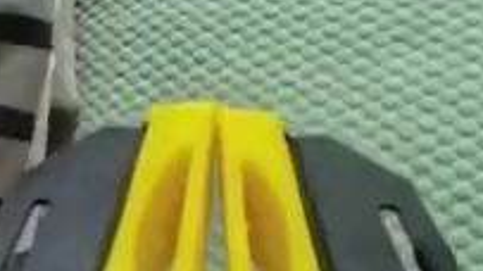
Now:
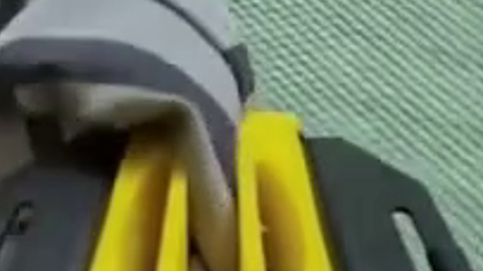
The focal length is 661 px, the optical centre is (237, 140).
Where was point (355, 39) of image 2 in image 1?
out of view
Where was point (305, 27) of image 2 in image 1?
out of view
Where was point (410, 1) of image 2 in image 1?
out of view
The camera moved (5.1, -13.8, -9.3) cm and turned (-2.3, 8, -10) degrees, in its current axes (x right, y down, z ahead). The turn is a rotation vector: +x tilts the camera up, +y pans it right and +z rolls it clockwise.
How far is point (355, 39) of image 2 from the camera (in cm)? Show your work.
Match in image 1: out of view, so can't triangulate
Depth ≈ 35.9 cm
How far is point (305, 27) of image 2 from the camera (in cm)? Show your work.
Match in image 1: out of view, so can't triangulate
Depth ≈ 36.7 cm
